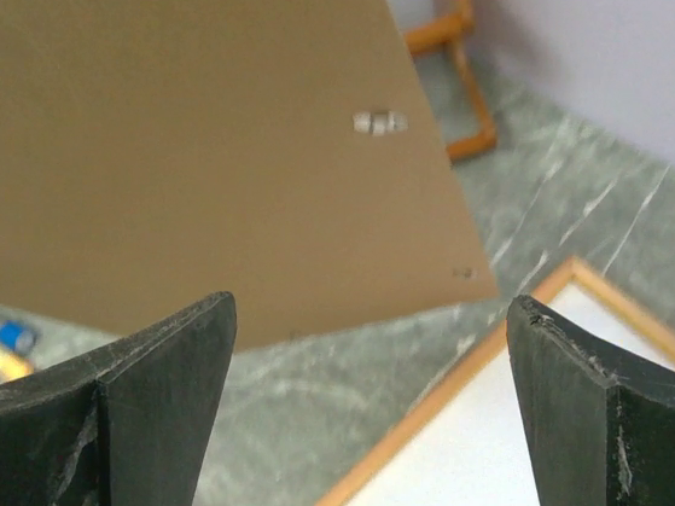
panel pixel = (x=172, y=134)
